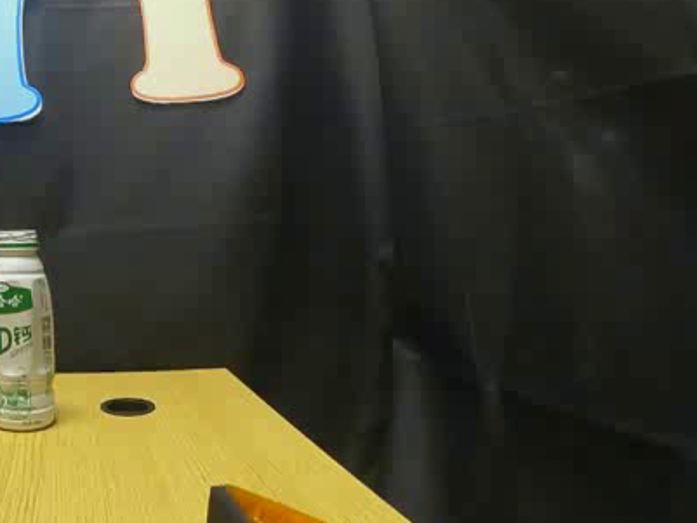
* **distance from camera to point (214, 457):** 392 millimetres
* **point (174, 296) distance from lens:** 739 millimetres
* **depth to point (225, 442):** 429 millimetres
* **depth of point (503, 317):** 679 millimetres
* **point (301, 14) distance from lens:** 821 millimetres
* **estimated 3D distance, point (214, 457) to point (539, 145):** 516 millimetres
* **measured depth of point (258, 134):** 788 millimetres
